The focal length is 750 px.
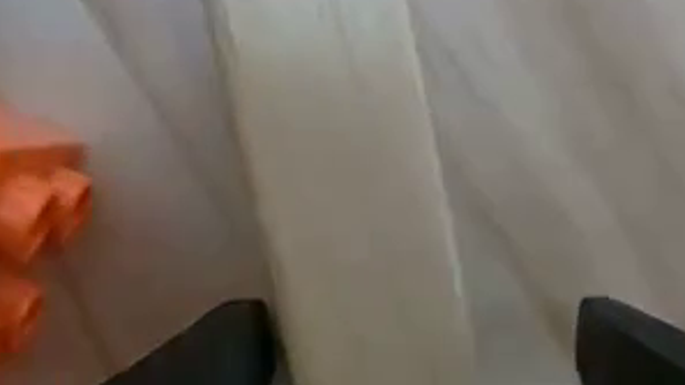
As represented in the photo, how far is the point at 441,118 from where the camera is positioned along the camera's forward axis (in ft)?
0.367

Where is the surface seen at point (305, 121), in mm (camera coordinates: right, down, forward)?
(-5, -9, 94)

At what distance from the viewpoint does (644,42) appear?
114 millimetres

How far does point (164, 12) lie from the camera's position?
107mm

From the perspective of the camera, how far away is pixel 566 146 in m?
0.114

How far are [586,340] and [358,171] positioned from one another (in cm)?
4.0

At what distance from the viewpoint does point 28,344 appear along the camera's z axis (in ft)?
0.355

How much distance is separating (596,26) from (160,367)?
0.261 ft

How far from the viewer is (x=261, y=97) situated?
9.4 cm

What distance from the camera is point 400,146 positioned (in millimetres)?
96

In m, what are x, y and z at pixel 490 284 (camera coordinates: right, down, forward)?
(0.023, 0.014, 0.114)

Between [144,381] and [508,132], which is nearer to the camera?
[144,381]

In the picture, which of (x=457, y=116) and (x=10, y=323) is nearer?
(x=10, y=323)

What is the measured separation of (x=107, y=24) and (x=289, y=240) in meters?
0.041

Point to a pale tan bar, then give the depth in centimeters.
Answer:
(340, 176), 9.5 centimeters

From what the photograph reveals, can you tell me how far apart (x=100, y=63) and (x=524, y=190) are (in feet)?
0.212

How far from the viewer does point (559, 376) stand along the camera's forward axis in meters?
0.116
